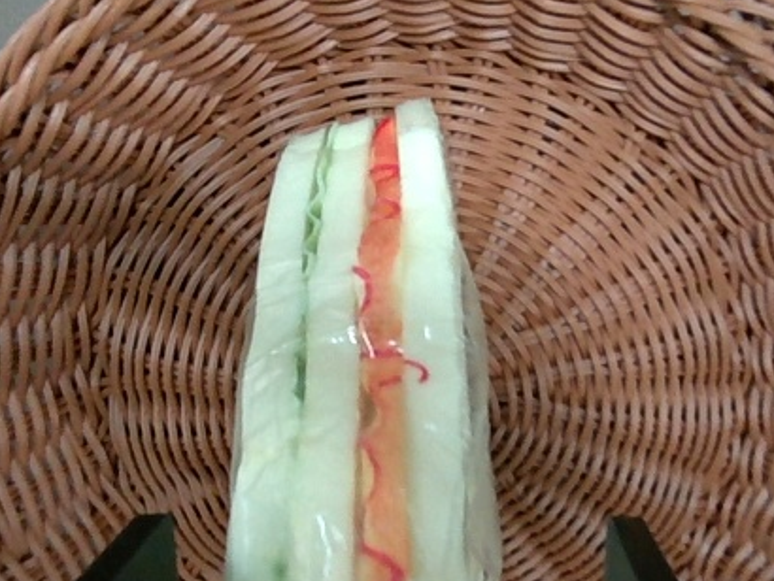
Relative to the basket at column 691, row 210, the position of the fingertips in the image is lower.
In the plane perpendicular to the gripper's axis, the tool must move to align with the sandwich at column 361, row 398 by 0.7 cm to the left and 3.2 cm up.
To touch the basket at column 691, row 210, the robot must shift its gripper 9.0 cm to the right, 6.7 cm up and 8.2 cm forward.
